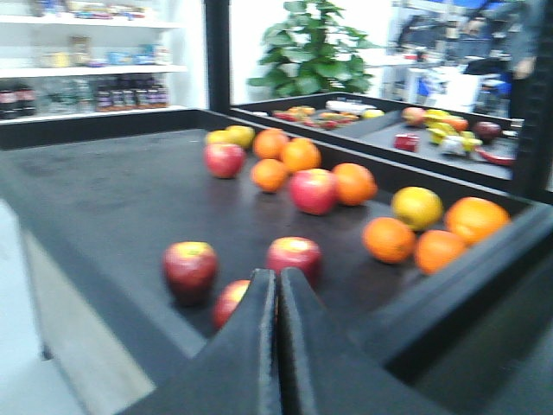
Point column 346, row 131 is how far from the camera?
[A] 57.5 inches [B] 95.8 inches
A
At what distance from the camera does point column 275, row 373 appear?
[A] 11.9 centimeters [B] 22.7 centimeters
A
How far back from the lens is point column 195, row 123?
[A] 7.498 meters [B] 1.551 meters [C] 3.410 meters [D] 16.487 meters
B
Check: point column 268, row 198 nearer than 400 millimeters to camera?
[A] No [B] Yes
A
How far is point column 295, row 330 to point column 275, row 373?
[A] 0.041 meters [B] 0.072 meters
A
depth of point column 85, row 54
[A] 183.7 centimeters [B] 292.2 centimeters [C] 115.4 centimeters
B
